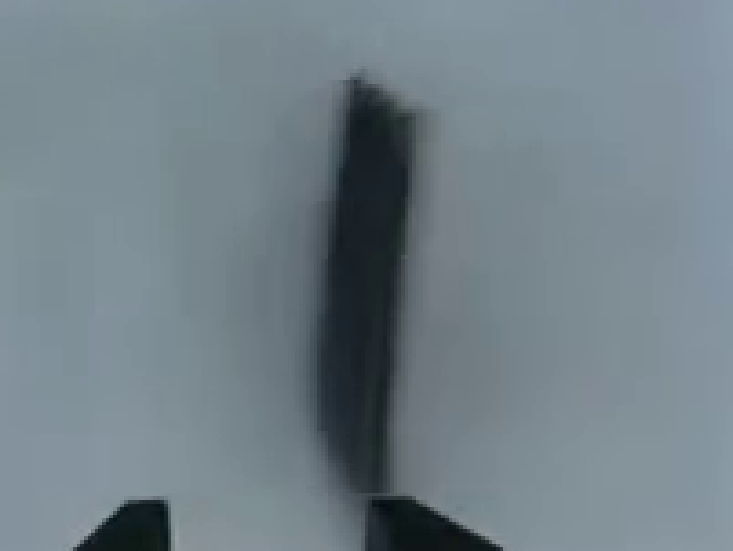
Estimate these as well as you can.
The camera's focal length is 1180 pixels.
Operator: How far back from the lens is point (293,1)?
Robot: The depth is 0.122 metres.
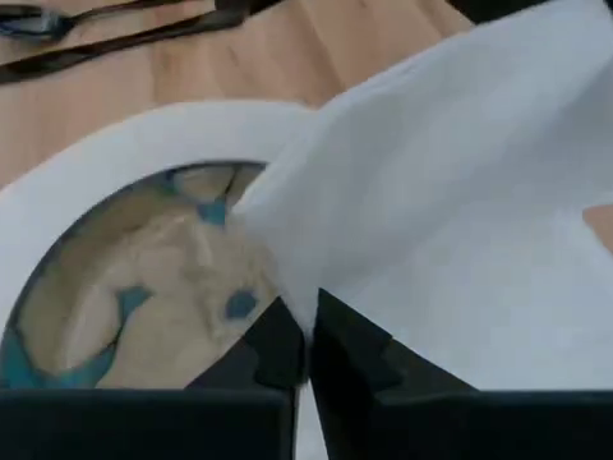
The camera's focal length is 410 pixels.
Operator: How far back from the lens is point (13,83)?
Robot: The depth is 0.302 metres.
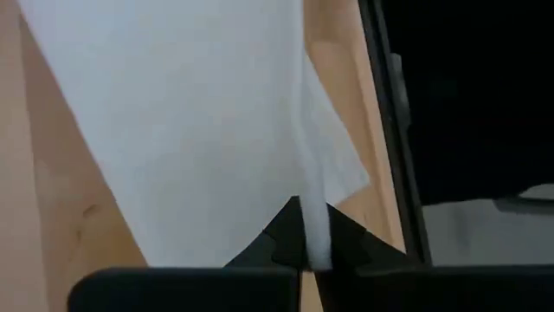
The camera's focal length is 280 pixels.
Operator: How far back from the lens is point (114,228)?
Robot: The depth is 0.124 metres.
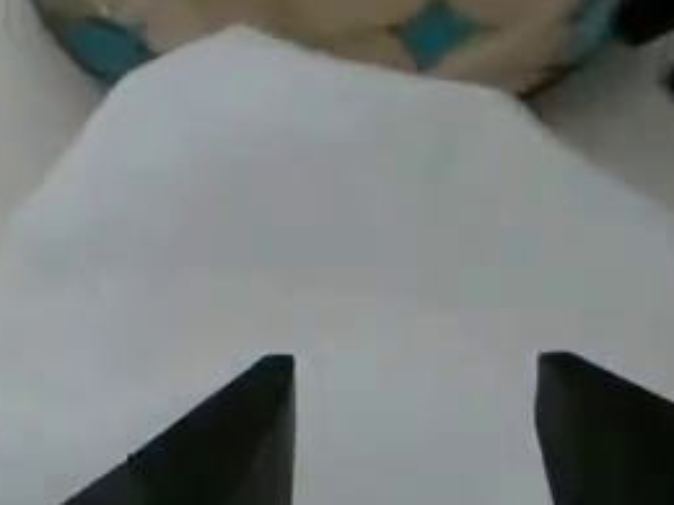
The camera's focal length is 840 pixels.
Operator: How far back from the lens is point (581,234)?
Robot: The depth is 0.248 metres.
